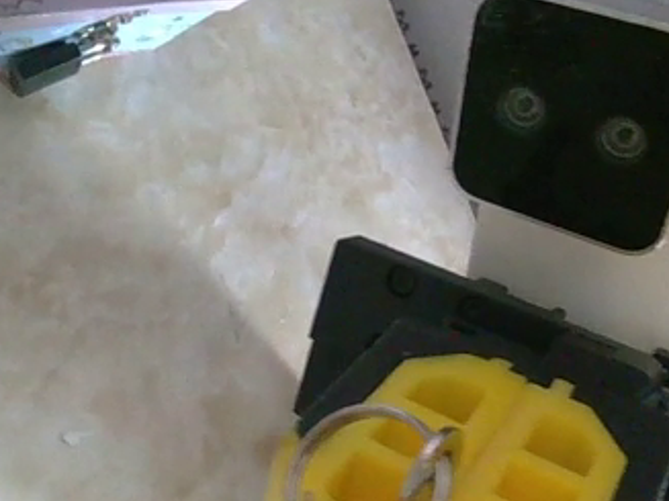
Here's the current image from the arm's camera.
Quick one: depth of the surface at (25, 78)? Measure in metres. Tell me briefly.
From the viewpoint of this photo, the surface at (25, 78) is 0.35 m away.

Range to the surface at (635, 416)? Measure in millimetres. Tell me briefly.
The camera is separated from the surface at (635, 416) by 130 mm.

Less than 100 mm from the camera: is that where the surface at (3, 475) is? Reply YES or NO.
NO

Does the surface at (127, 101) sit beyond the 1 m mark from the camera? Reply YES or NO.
NO

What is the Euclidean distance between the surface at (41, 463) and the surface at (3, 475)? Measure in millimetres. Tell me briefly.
The Euclidean distance from the surface at (41, 463) to the surface at (3, 475) measures 17 mm.

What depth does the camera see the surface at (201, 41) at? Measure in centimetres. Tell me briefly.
Measured from the camera, the surface at (201, 41) is 49 cm away.

